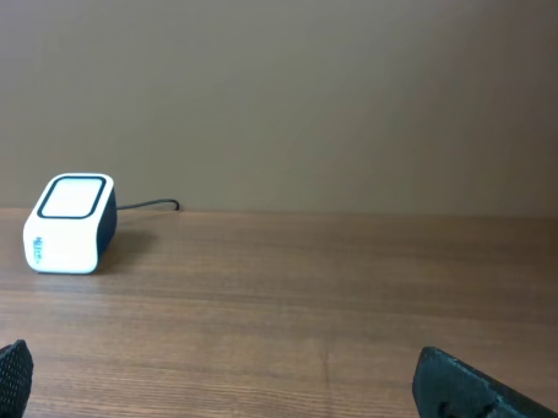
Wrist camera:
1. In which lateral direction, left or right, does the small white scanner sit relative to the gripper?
Left.
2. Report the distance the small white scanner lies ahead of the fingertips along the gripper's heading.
35.6 cm.
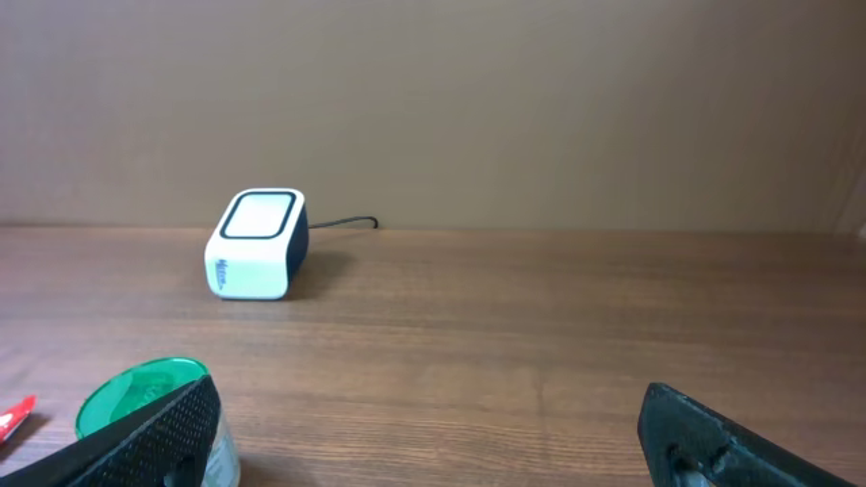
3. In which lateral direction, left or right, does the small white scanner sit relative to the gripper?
Left.
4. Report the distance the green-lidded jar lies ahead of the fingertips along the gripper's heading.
12.2 cm.
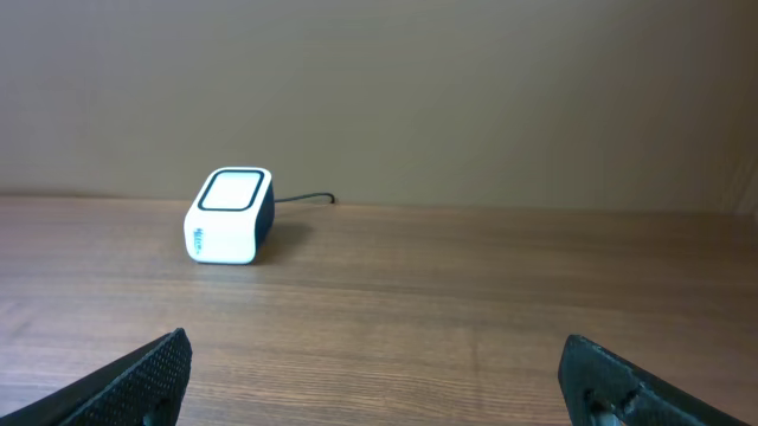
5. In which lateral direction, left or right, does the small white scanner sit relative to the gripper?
Left.
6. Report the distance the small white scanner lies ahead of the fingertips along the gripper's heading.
35.2 cm.
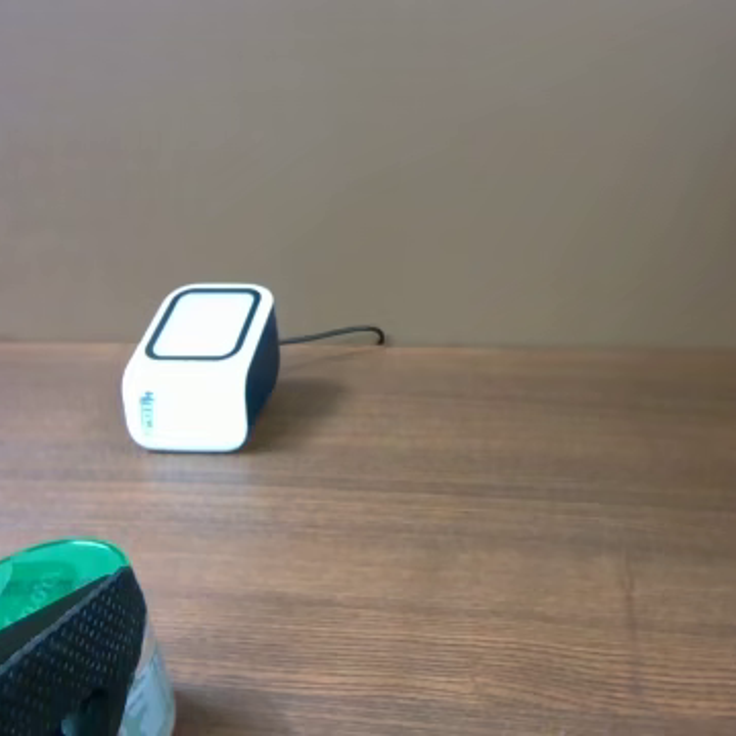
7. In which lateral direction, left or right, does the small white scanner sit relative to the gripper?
Left.
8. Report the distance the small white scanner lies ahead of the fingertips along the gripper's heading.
35.0 cm.
